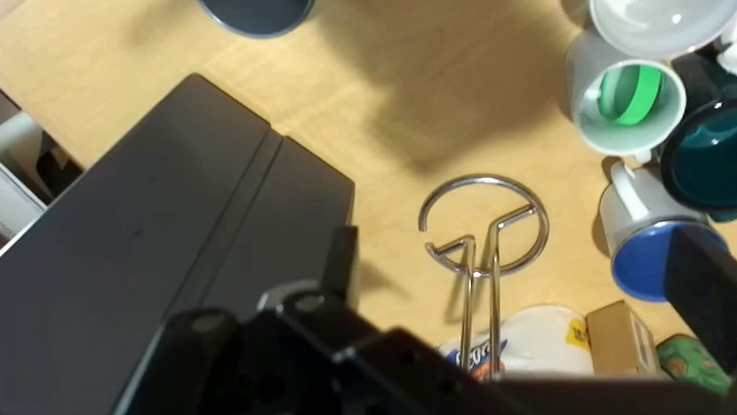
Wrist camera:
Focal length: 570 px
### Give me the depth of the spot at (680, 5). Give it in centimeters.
around 36.8 cm

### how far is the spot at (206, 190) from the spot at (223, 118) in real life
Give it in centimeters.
around 9.4 cm

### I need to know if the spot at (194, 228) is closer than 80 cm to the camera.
yes

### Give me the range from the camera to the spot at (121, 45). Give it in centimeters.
around 53.2 cm

